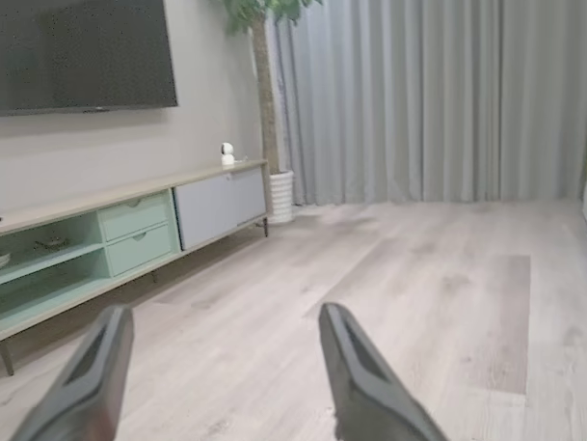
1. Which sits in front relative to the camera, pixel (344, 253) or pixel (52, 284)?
pixel (52, 284)
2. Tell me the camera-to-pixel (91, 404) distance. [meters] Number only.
0.07
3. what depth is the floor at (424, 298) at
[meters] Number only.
1.87
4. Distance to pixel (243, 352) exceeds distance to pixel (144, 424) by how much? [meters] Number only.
0.37
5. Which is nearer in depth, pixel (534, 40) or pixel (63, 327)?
pixel (63, 327)
